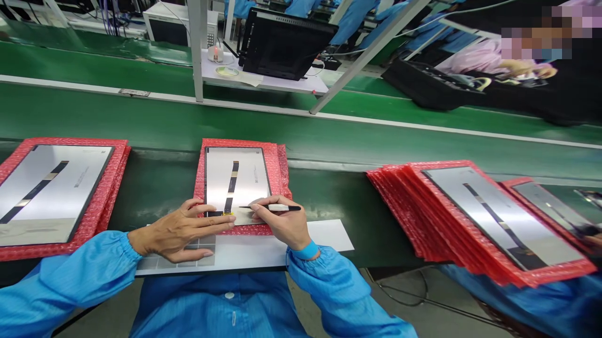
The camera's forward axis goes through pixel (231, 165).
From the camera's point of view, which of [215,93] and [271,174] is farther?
[215,93]

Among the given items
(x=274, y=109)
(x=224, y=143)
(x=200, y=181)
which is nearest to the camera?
(x=200, y=181)

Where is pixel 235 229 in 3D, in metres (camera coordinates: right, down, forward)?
(0.009, 0.171, 0.300)

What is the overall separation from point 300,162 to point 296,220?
0.26m

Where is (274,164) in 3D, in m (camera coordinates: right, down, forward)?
(0.112, -0.004, 0.380)

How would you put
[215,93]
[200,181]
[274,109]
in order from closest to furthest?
[200,181] < [274,109] < [215,93]

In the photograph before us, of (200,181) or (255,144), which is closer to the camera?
(200,181)

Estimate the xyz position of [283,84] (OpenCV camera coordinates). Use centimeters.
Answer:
(18.8, -38.7, 53.6)

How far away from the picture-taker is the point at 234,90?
0.79m

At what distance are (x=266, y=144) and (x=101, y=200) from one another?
0.40 meters

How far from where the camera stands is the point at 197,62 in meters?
0.42

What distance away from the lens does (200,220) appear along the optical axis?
272 millimetres

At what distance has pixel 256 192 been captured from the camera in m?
0.34

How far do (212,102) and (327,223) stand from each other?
637 millimetres

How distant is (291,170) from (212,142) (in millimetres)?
259

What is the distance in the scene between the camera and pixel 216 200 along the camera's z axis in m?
0.32

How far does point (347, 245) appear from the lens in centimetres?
35.0

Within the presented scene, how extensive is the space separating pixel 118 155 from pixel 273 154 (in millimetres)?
367

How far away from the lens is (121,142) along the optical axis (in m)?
0.35

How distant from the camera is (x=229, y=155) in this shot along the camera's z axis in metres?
0.37

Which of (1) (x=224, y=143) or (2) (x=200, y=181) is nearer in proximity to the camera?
(2) (x=200, y=181)

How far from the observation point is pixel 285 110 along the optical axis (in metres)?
0.61

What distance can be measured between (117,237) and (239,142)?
0.35m
